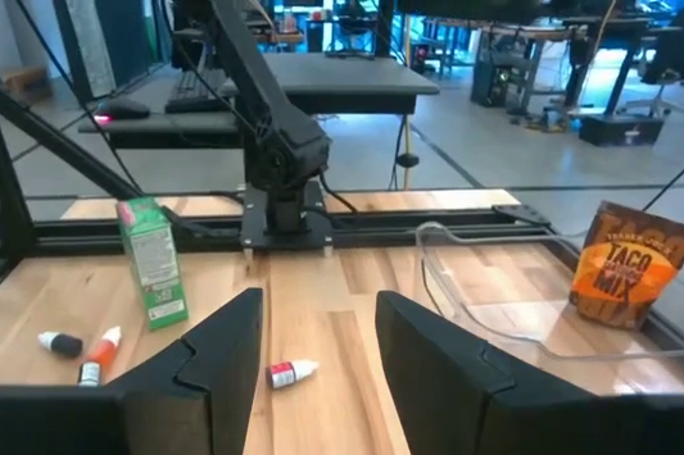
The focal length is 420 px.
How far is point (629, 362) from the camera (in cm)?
39.3
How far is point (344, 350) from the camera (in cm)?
41.3
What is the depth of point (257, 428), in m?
0.34
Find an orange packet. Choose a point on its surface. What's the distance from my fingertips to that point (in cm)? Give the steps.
Where the fingertips would meet: pixel (330, 303), depth ≈ 10.9 cm
Orange packet: pixel (619, 268), depth ≈ 41.4 cm
Ahead = object depth − fingertip depth = 41.4 − 10.9 = 30.5 cm
Right of the fingertips ≈ 32.1 cm
Down from the fingertips ≈ 1.7 cm
Total distance = √(ahead² + right² + down²) = √(30.5² + 32.1² + 1.7²) = 44.3 cm
